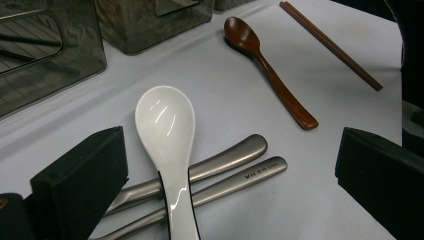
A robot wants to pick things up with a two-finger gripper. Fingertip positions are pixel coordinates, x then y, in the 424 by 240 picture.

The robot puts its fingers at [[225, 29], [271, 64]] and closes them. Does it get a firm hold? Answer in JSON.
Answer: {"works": false, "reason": "finger_hits_object"}

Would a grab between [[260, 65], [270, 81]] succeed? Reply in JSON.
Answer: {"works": false, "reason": "too_narrow"}

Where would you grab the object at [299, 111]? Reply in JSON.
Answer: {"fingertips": [[242, 70], [278, 64]]}

